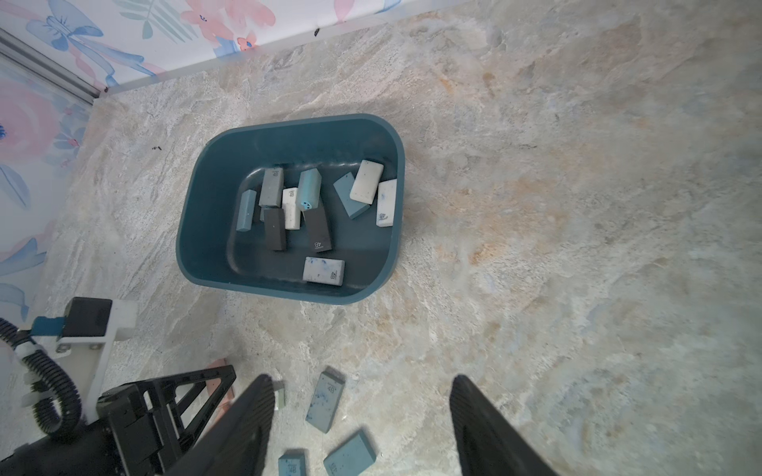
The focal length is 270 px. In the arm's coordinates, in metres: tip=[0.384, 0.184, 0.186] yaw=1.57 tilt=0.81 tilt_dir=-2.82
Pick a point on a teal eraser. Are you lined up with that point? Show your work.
Teal eraser: pixel (355, 207)
Where the gripper would land, going straight down: (422, 350)
Offset right in the picture ≈ -0.061 m
Offset up in the picture ≈ 0.133 m
Picture right, in the arm's axes = (cos(yaw), sin(yaw)) = (cos(1.57), sin(1.57)) = (0.001, 1.000)
Picture up, in the arm's axes = (-sin(yaw), cos(yaw)) = (-1.000, 0.001)
Move = offset right × picture right + offset up × picture up = -0.061 × (0.001, 1.000) + 0.133 × (-1.000, 0.001) = (-0.133, -0.061) m
Target = tip + move = (0.384, 0.184) + (-0.133, -0.061) = (0.251, 0.123) m
Length of the move = √((-0.133)² + (-0.061)²) = 0.146 m
Lined up (within 0.02 m)? 0.146 ≥ 0.02, so no
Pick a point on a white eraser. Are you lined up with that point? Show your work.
White eraser: pixel (369, 174)
Where the gripper would land, going straight down: (422, 350)
Offset right in the picture ≈ -0.044 m
Offset up in the picture ≈ 0.164 m
Picture right, in the arm's axes = (cos(yaw), sin(yaw)) = (cos(1.57), sin(1.57)) = (0.001, 1.000)
Picture up, in the arm's axes = (-sin(yaw), cos(yaw)) = (-1.000, 0.001)
Move = offset right × picture right + offset up × picture up = -0.044 × (0.001, 1.000) + 0.164 × (-1.000, 0.001) = (-0.164, -0.044) m
Target = tip + move = (0.384, 0.184) + (-0.164, -0.044) = (0.220, 0.140) m
Length of the move = √((-0.164)² + (-0.044)²) = 0.170 m
Lined up (within 0.02 m)? 0.170 ≥ 0.02, so no
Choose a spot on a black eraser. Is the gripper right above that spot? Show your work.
Black eraser: pixel (274, 214)
Where the gripper would land, going straight down: (422, 350)
Offset right in the picture ≈ -0.155 m
Offset up in the picture ≈ 0.132 m
Picture right, in the arm's axes = (cos(yaw), sin(yaw)) = (cos(1.57), sin(1.57)) = (0.001, 1.000)
Picture up, in the arm's axes = (-sin(yaw), cos(yaw)) = (-1.000, 0.001)
Move = offset right × picture right + offset up × picture up = -0.155 × (0.001, 1.000) + 0.132 × (-1.000, 0.001) = (-0.132, -0.155) m
Target = tip + move = (0.384, 0.184) + (-0.132, -0.155) = (0.252, 0.029) m
Length of the move = √((-0.132)² + (-0.155)²) = 0.204 m
Lined up (within 0.02 m)? 0.204 ≥ 0.02, so no
